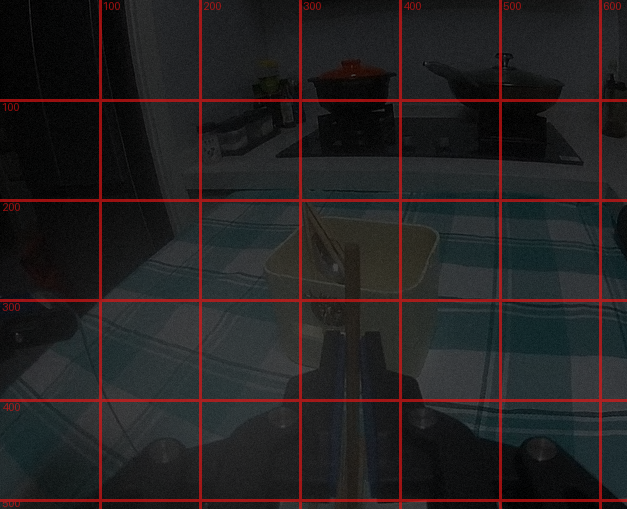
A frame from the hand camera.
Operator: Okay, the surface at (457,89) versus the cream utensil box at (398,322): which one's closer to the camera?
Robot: The cream utensil box at (398,322)
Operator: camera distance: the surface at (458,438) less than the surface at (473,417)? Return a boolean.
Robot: True
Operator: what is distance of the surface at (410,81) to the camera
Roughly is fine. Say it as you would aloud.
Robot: One hundred eighteen centimetres
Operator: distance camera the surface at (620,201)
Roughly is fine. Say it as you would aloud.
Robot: Fifty-two centimetres
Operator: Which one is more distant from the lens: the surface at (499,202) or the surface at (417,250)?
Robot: The surface at (499,202)
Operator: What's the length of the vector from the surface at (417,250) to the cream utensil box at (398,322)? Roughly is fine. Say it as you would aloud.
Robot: Twelve centimetres
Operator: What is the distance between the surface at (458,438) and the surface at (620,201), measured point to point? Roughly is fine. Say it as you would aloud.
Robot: Sixty-nine centimetres
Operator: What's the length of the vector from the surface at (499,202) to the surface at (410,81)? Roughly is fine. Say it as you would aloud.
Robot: Seventy centimetres
